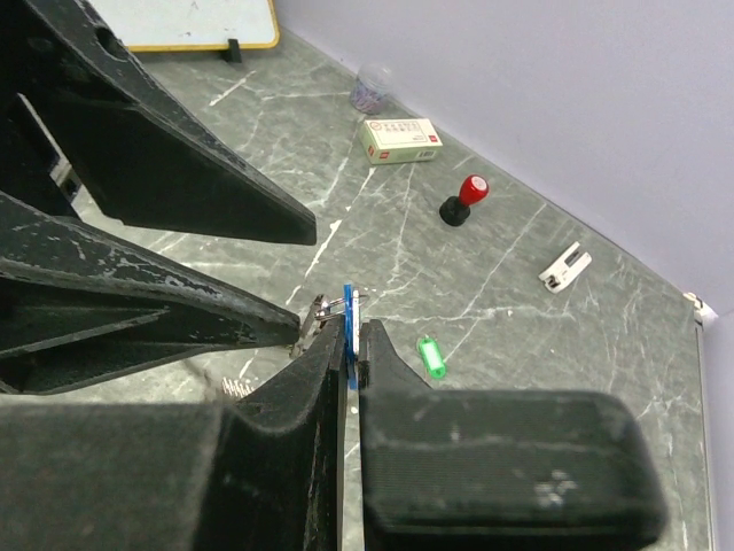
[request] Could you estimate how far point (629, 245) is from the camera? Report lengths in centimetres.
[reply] 79.2 centimetres
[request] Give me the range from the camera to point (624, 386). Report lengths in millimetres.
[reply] 629 millimetres
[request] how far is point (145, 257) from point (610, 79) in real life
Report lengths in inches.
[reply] 26.8 inches
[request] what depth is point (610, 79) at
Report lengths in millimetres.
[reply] 614 millimetres
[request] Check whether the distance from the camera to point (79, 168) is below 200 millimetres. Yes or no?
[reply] yes
